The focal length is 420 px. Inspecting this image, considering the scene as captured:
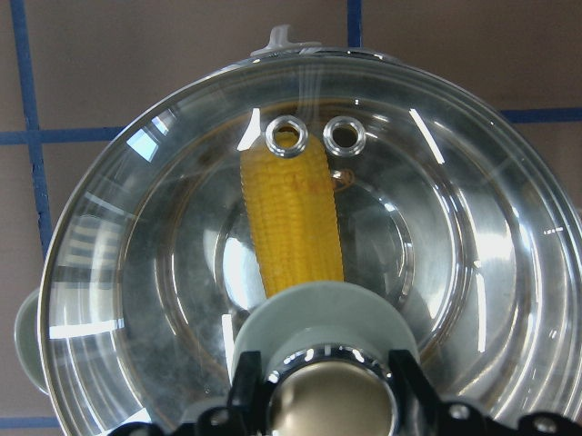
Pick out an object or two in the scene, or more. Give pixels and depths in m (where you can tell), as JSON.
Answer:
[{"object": "long yellow corn cob", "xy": [293, 219], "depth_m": 0.228}, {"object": "round domed clear glass lid", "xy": [456, 228]}]

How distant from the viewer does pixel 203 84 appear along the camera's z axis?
176mm

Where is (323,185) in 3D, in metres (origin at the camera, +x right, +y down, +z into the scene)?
(0.015, -0.016, 0.232)

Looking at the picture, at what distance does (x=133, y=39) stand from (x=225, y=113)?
0.530 ft

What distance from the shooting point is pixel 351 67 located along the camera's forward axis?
180 mm

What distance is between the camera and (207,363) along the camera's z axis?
257 mm

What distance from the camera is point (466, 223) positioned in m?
0.247

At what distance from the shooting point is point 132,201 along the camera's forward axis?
19.2 centimetres

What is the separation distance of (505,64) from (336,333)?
25.9cm

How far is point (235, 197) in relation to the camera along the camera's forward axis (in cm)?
24.8

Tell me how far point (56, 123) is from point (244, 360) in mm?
258

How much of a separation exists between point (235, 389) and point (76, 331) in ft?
0.341

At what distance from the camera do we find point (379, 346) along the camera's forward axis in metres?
0.147

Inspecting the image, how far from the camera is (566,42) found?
0.300 metres

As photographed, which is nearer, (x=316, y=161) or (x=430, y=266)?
(x=316, y=161)

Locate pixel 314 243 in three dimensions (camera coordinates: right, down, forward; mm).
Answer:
(10, 16, 232)

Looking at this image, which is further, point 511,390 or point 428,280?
point 428,280

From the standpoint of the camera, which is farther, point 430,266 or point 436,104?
point 430,266
